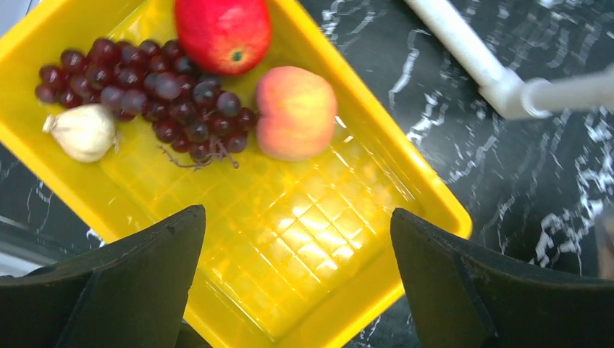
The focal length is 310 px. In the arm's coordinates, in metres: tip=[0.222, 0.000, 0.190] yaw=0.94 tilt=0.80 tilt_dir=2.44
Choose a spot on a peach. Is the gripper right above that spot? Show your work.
Peach: at (295, 94)
Going straight down, the gripper lands at: (285, 180)
Error right in the image ≈ 0.004 m
Error up in the image ≈ 0.074 m
Image right, in the arm's axes = (cos(yaw), sin(yaw)) = (cos(0.94), sin(0.94)) = (0.590, 0.808)
Image up, in the arm's axes = (-sin(yaw), cos(yaw)) = (-0.808, 0.590)
Move = error right × image right + error up × image up = 0.004 × (0.590, 0.808) + 0.074 × (-0.808, 0.590) = (-0.057, 0.047) m
New position = tip + move = (0.222, 0.000) + (-0.057, 0.047) = (0.165, 0.047) m
Length of the move = √((-0.057)² + 0.047²) = 0.074 m
Lined up (within 0.02 m)? 0.074 ≥ 0.02, so no
